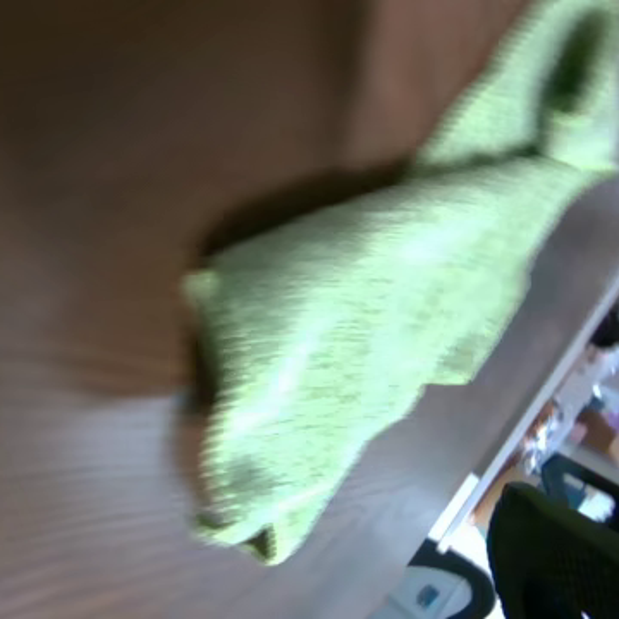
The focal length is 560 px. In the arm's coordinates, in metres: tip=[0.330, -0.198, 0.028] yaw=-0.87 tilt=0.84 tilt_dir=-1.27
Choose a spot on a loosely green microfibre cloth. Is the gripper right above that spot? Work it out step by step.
Loosely green microfibre cloth: pixel (355, 306)
Where the gripper would land: (80, 375)
Error right in the picture ≈ 0.068 m
Error up in the picture ≈ -0.010 m, ignoring height (the point only appears above the landing spot because of the viewpoint)
Picture right, in the arm's axes = (cos(yaw), sin(yaw)) = (cos(-0.87), sin(-0.87)) = (0.645, -0.764)
Picture up, in the arm's axes = (-sin(yaw), cos(yaw)) = (0.764, 0.645)
Move = error right × picture right + error up × picture up = 0.068 × (0.645, -0.764) + (-0.010) × (0.764, 0.645) = (0.036, -0.058) m
New position = tip + move = (0.330, -0.198) + (0.036, -0.058) = (0.366, -0.256) m
Length of the move = √(0.036² + (-0.058)²) = 0.068 m
Lined up (within 0.02 m)? 0.068 ≥ 0.02, so no
